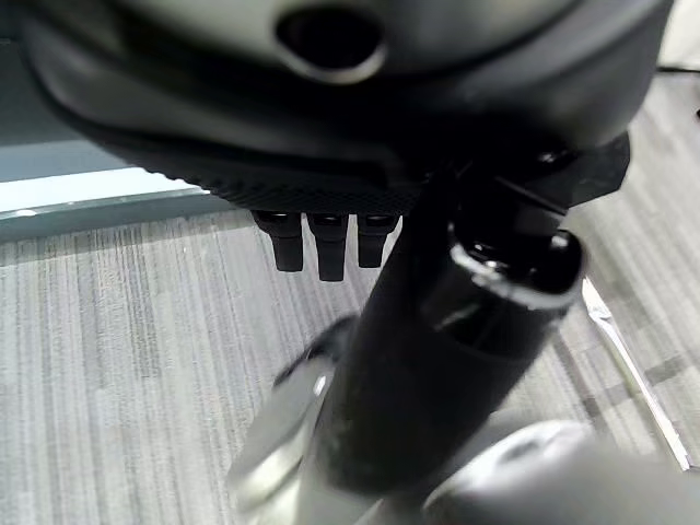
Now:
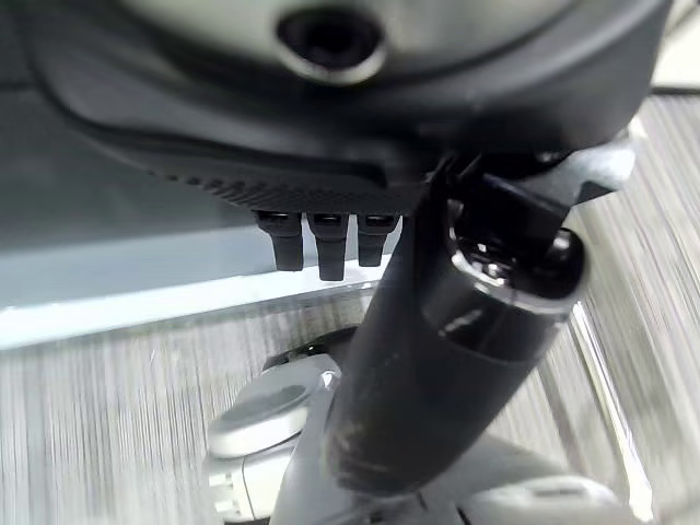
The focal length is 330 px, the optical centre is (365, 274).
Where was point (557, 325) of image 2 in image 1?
on the gripper
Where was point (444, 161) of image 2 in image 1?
on the gripper
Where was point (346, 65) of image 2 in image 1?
on the gripper
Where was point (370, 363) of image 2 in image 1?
on the gripper
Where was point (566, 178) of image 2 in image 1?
on the gripper
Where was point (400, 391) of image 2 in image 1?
on the gripper
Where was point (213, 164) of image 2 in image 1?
on the gripper
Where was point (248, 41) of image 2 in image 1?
on the gripper
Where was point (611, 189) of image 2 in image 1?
on the gripper
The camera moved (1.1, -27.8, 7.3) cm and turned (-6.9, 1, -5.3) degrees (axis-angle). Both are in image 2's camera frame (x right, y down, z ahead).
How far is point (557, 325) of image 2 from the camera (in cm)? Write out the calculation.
In image 1: it moves with the camera, so can't triangulate
Estimated depth: about 6.4 cm
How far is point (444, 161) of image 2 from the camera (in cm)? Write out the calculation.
In image 1: it moves with the camera, so can't triangulate
Estimated depth: about 6.4 cm
